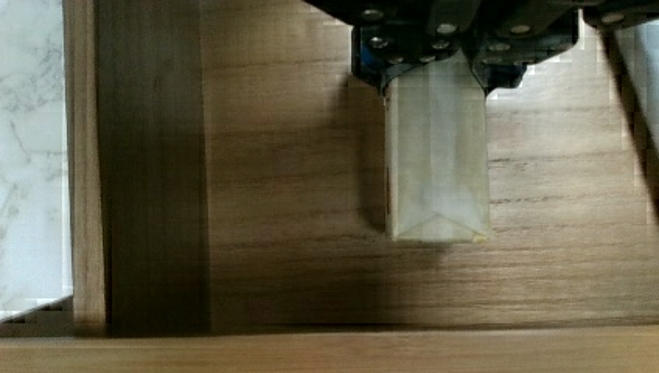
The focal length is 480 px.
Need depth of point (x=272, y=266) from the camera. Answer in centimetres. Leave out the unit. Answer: 20.1
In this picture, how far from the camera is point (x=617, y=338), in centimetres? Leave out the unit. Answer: 9.8
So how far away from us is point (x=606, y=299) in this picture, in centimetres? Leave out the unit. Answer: 19.2
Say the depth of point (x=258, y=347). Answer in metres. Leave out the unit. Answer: 0.103
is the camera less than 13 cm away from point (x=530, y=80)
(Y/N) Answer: N.
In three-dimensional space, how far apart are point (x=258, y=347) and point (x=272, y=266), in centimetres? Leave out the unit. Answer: 9.9
